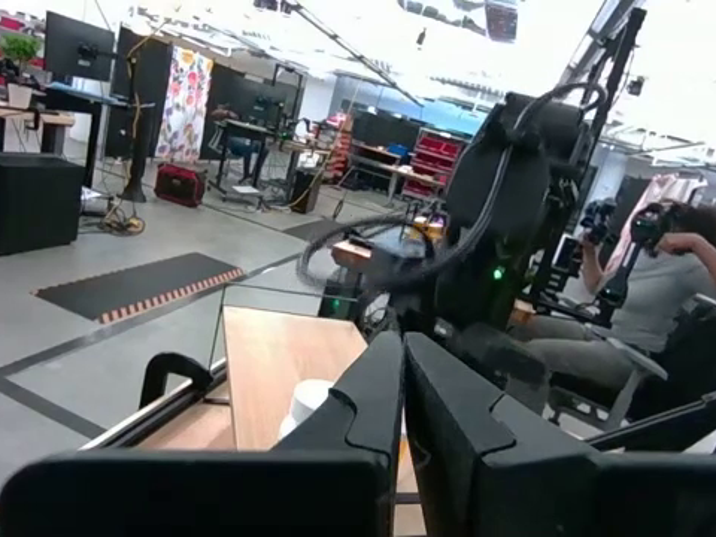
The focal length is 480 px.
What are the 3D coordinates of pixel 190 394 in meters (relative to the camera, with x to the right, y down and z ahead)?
(-0.237, 0.178, 0.683)

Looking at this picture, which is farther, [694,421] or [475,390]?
[694,421]

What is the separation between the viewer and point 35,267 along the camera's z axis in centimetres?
292.3

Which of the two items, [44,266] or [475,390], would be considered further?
[44,266]

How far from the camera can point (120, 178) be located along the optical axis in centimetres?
490.4

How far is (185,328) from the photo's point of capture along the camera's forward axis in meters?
2.72

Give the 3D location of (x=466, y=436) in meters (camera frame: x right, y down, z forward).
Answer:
(0.014, 0.022, 0.062)

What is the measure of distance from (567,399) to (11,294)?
9.041ft

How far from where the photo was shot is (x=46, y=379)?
1.98m

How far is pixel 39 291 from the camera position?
2664mm

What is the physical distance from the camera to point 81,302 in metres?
2.67

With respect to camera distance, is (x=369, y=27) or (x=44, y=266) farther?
(x=369, y=27)

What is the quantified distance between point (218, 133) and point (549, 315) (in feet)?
16.28

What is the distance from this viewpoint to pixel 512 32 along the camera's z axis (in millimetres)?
5020

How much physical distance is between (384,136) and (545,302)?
4.22 meters

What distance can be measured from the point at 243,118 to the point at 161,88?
3.484 feet

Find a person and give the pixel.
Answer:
[661,284]

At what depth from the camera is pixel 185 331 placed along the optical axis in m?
2.68
